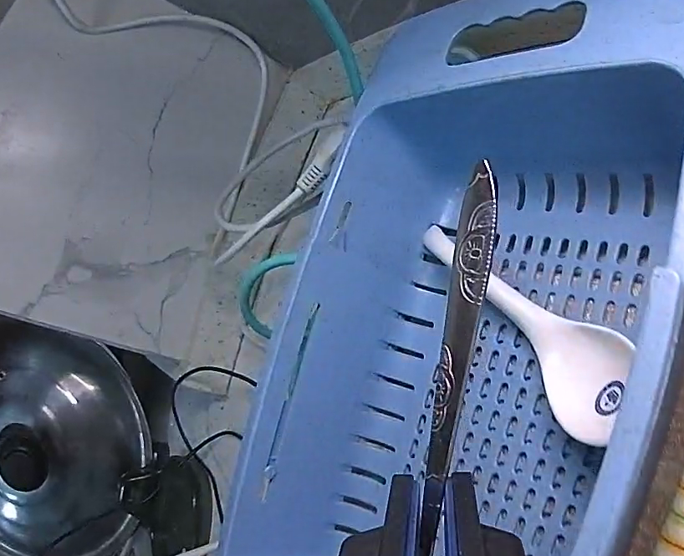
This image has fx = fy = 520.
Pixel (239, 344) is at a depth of 45.7 cm.
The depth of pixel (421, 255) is 29.0 cm.
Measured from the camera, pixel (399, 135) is 26.8 cm away.
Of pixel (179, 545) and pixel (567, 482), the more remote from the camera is pixel (179, 545).
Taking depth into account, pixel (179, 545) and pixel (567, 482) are 39.8 cm apart.
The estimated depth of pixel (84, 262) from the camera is 39.3 cm.
